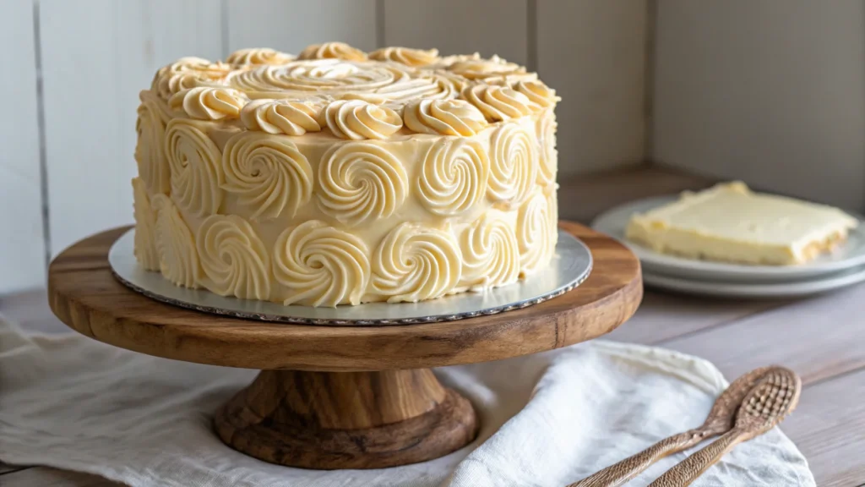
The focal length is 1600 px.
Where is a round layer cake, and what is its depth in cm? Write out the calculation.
Pixel: (347, 174)
Opposite edges: (133, 181), (554, 174)
Apparent size = √((554 − 133)² + (181 − 174)²) = 421 px
Real size ≈ 20.5 cm
Depth = focal length × real size / apparent size = 1600 × 20.5 / 421 = 77.9 cm
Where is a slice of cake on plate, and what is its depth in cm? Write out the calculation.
Pixel: (741, 227)
Opposite edges: (628, 225), (853, 227)
Apparent size = √((853 − 628)² + (227 − 225)²) = 225 px
Real size ≈ 15.3 cm
Depth = focal length × real size / apparent size = 1600 × 15.3 / 225 = 108.8 cm
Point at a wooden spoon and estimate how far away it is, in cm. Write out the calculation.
Pixel: (746, 426)
Opposite edges: (649, 485), (797, 378)
Apparent size = √((797 − 649)² + (485 − 378)²) = 183 px
Real size ≈ 9.7 cm
Depth = focal length × real size / apparent size = 1600 × 9.7 / 183 = 84.8 cm
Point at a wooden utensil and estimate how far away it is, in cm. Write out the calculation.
Pixel: (682, 439)
Opposite edges: (568, 485), (770, 369)
Apparent size = √((770 − 568)² + (485 − 369)²) = 233 px
Real size ≈ 12.0 cm
Depth = focal length × real size / apparent size = 1600 × 12.0 / 233 = 82.4 cm
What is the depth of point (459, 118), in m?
0.766
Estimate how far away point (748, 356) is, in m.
0.960
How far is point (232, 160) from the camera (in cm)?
76.4
